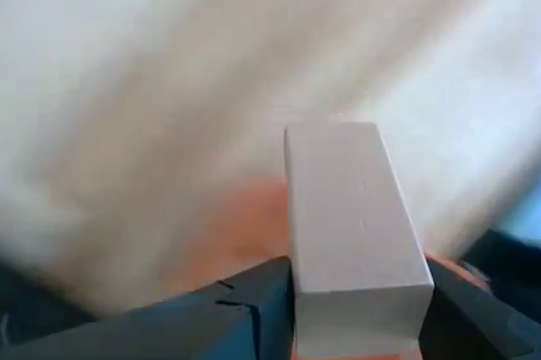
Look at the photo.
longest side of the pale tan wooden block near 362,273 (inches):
2.6
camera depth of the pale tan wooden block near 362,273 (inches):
3.5
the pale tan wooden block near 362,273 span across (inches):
1.1
